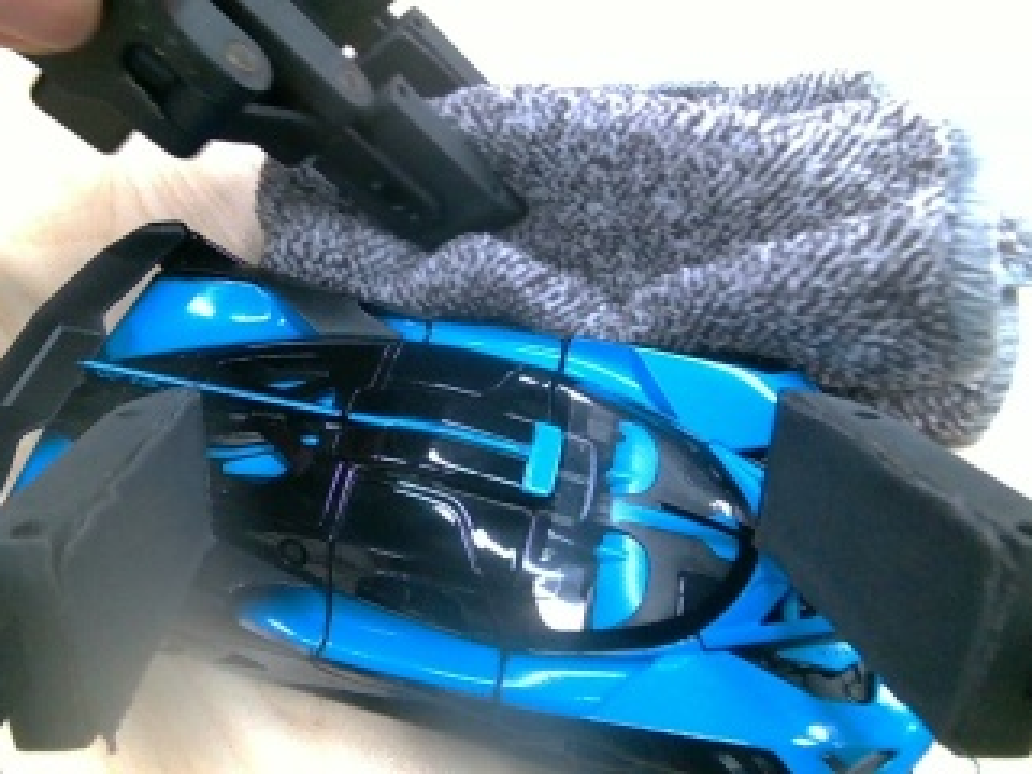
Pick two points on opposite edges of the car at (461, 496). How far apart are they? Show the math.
True size ≈ 6.3 cm
Endpoints: (412, 704), (502, 328)
Size in pixels = sqrt((502 - 412)^2 + (704 - 328)^2) = 387 px
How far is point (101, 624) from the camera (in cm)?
6.4
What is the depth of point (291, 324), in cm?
12.3
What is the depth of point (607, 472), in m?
0.106
